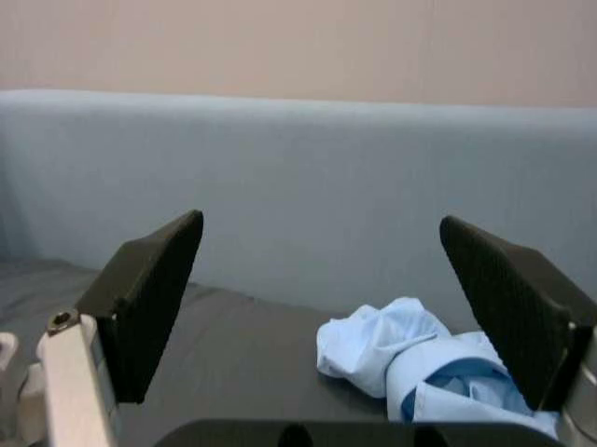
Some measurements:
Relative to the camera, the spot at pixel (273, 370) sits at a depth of 50.4 centimeters.
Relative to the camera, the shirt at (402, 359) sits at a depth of 38.6 centimeters.
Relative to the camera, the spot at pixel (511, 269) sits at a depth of 8.9 centimeters.
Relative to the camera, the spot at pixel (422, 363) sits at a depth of 36.8 centimeters.
